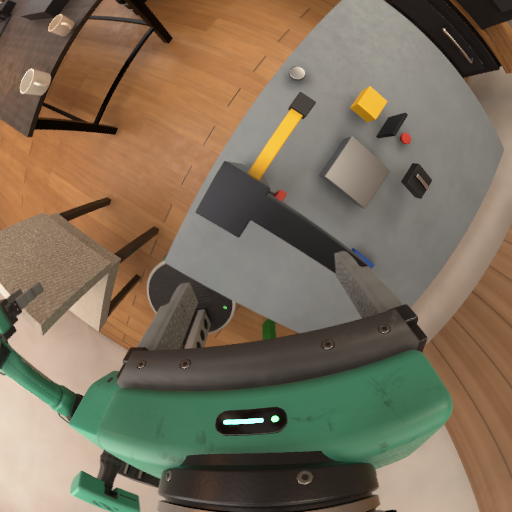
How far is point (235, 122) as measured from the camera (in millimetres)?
1120

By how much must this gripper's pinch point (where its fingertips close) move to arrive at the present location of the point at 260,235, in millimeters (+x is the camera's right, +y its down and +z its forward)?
(8, -76, 457)

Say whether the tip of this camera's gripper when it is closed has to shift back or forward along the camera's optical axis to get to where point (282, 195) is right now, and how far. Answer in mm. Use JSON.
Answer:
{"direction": "forward", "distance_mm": 231}

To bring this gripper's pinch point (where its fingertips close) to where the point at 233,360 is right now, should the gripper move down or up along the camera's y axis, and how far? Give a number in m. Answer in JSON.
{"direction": "down", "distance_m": 0.018}

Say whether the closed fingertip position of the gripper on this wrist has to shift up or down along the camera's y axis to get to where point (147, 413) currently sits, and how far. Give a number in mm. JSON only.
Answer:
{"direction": "down", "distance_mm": 31}

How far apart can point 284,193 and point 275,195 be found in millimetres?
18

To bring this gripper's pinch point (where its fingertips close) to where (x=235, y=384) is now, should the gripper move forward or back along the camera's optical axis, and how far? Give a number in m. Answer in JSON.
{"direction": "back", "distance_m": 0.105}

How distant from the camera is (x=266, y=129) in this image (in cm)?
50.6

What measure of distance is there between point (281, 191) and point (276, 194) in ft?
0.037

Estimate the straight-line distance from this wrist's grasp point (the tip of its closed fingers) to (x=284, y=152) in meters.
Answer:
0.470

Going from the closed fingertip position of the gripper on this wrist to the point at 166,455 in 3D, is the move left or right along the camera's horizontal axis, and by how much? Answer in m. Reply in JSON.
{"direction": "left", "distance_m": 0.029}

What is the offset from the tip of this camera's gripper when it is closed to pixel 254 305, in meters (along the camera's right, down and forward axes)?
(-0.010, 0.146, 0.552)

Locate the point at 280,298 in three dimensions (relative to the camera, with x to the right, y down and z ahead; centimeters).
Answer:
(8.0, 13.8, 70.4)

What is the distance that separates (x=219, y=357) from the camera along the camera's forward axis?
7.1 cm

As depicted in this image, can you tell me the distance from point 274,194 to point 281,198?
34 mm

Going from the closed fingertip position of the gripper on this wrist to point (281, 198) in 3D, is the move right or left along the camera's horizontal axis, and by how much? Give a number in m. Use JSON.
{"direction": "right", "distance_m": 0.042}

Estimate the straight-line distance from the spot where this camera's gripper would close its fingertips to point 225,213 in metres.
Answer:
0.149

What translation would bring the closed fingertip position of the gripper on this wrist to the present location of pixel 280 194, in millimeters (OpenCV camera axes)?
(40, -131, 231)

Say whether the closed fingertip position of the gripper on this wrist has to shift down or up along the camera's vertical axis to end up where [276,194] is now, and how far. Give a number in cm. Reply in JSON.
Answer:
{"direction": "up", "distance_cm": 13.3}

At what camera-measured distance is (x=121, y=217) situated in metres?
1.348
